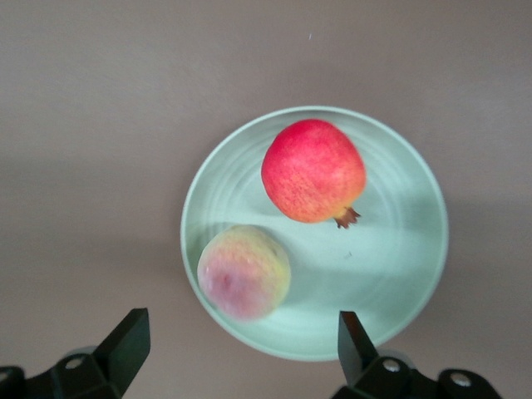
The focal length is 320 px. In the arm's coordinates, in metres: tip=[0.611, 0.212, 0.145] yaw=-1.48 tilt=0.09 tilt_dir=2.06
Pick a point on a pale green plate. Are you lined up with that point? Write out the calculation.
Pale green plate: at (400, 275)
Where the gripper would land: (261, 264)
Offset right in the picture: about 0.121 m
Offset up in the picture: about -0.029 m
Picture right, in the arm's axes = (cos(yaw), sin(yaw)) = (cos(-1.48), sin(-1.48)) = (0.091, -0.996)
Picture up, in the arm's axes = (-sin(yaw), cos(yaw)) = (0.996, 0.091)
Move = offset right * picture right + offset up * picture up = 0.121 * (0.091, -0.996) + (-0.029) * (0.996, 0.091) = (-0.018, -0.123) m
Target = tip + move = (0.611, 0.212) + (-0.018, -0.123) = (0.593, 0.089) m
Length of the move = sqrt((-0.018)^2 + (-0.123)^2) = 0.124 m
Lined up (within 0.02 m)? 0.124 >= 0.02, so no
